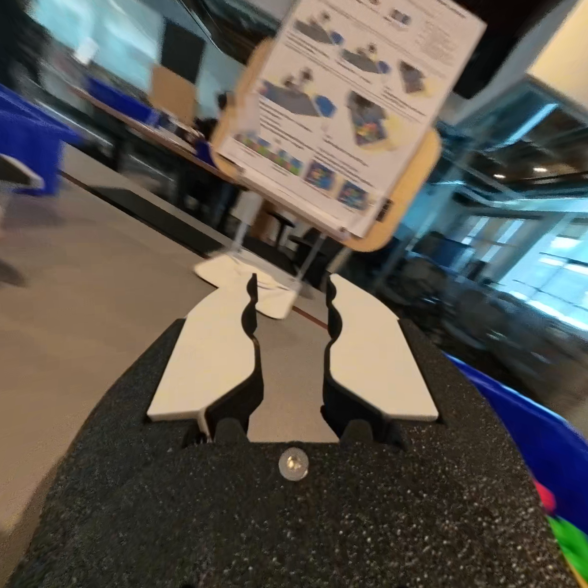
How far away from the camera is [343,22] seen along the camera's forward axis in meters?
0.399

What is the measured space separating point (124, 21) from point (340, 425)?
18.142 ft

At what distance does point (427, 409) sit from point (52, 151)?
1.705 ft

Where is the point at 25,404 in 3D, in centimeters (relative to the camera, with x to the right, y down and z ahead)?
(-17.1, 7.1, 15.7)

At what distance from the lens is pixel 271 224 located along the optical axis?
2.625 meters

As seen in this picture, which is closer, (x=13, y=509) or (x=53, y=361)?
(x=13, y=509)

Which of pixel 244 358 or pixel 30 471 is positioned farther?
pixel 30 471

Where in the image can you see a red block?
(545,501)

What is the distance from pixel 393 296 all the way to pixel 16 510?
2944mm

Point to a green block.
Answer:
(569, 540)

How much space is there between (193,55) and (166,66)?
205 millimetres

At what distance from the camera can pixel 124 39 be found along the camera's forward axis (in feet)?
11.370

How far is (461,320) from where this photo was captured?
3094mm

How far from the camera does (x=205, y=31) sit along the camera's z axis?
3.431 meters

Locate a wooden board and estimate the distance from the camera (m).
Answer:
[414, 178], 0.408 m

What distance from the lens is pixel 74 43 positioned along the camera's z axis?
3540 millimetres

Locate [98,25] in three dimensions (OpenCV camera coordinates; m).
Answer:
(-2.722, -3.747, 3.440)

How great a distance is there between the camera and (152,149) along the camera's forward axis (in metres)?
1.677

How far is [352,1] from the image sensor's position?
0.401 m

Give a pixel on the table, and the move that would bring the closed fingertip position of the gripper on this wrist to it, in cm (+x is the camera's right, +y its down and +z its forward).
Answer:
[79, 302], offset (-20.9, 1.8, 9.8)

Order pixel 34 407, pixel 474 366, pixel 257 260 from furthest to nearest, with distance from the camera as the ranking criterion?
pixel 474 366
pixel 257 260
pixel 34 407
